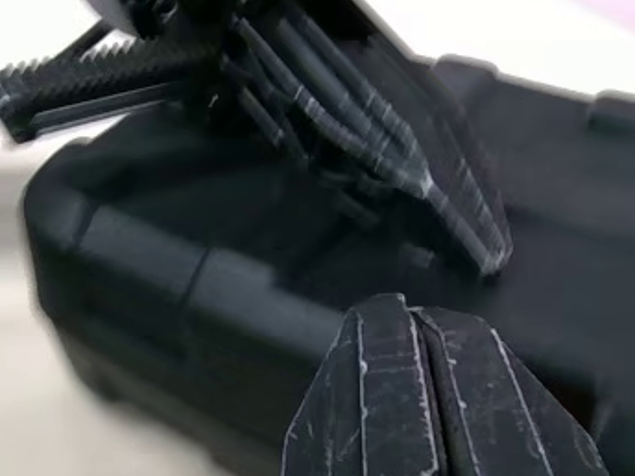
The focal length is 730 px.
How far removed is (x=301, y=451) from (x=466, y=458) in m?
0.015

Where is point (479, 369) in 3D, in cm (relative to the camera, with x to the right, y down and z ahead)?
(1.7, 1.4, 7.5)

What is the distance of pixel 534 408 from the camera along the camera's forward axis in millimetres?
69

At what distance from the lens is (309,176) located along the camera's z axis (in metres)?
0.172

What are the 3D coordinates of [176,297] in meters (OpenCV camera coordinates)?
(-0.029, 0.013, 0.151)

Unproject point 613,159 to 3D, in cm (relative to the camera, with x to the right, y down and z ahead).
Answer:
(8.1, -2.1, 19.5)

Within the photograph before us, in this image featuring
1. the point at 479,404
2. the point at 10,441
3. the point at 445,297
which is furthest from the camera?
the point at 10,441

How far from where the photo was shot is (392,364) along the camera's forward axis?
75 millimetres

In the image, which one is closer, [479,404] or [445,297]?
[479,404]

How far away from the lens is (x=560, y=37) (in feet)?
1.411

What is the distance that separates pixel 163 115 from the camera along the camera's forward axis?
18.7 centimetres

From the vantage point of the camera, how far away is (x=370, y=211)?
0.525 ft

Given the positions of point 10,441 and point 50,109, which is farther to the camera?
point 10,441

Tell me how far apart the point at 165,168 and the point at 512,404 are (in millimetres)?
121

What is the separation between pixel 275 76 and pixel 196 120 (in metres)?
0.031

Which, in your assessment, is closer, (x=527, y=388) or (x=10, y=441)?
(x=527, y=388)

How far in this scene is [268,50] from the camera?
0.161m

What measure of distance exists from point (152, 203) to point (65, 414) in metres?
0.074

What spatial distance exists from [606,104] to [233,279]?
0.131 m

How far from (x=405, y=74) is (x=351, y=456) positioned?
11.6cm

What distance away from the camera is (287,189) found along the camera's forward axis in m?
0.170

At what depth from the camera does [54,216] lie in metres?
0.166

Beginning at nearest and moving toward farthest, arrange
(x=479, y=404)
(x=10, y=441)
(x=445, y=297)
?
(x=479, y=404)
(x=445, y=297)
(x=10, y=441)
